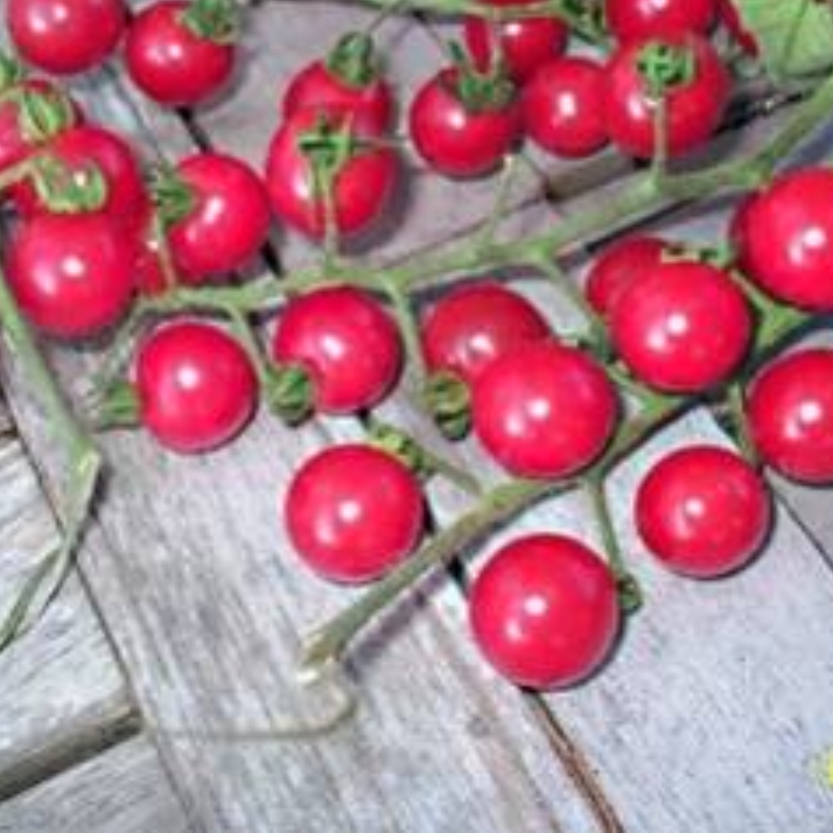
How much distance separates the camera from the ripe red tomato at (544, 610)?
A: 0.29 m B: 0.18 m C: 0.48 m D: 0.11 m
C
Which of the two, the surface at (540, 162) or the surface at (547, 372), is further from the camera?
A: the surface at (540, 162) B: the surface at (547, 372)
A
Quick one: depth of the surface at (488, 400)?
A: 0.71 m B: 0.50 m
B
